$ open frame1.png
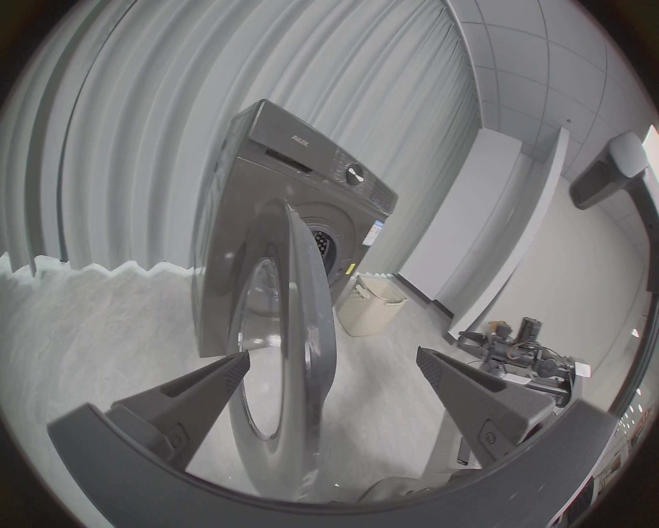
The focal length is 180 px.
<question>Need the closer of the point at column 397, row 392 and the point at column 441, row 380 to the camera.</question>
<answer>the point at column 441, row 380</answer>
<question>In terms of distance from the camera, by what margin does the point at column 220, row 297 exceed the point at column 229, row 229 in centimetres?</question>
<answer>~8.6 centimeters</answer>
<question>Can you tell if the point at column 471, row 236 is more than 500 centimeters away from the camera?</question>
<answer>no</answer>
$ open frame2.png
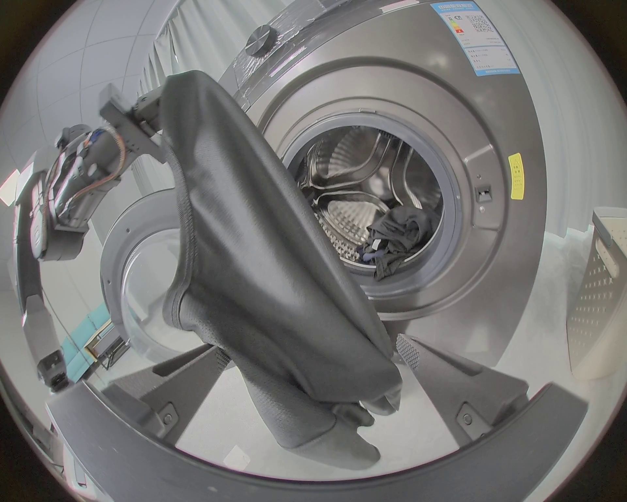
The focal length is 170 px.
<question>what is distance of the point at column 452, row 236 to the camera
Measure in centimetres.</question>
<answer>~19.8 centimeters</answer>
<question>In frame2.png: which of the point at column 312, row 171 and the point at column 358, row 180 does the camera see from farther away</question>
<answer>the point at column 312, row 171</answer>
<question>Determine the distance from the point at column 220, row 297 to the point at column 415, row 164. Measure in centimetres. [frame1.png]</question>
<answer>~187.3 centimeters</answer>
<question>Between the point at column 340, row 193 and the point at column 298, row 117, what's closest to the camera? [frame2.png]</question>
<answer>the point at column 298, row 117</answer>
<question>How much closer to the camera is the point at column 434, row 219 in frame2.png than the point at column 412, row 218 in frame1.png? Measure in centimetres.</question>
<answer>176.4 centimeters</answer>
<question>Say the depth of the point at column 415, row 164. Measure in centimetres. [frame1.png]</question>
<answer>~148.5 centimeters</answer>
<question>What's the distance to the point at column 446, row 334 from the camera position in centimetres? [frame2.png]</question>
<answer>~27.7 centimeters</answer>
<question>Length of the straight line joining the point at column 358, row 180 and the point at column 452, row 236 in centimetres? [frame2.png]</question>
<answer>~37.0 centimeters</answer>
